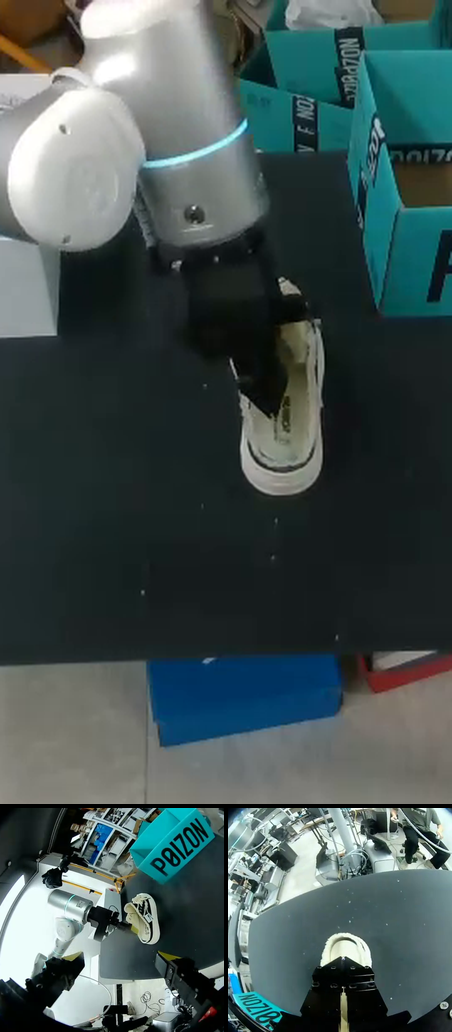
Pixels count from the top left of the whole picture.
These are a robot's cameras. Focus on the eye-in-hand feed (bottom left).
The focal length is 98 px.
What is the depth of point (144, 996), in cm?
108.3
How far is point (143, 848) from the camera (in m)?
0.486
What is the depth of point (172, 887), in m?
0.359
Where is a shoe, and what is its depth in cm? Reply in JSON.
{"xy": [146, 919], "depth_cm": 37.2}
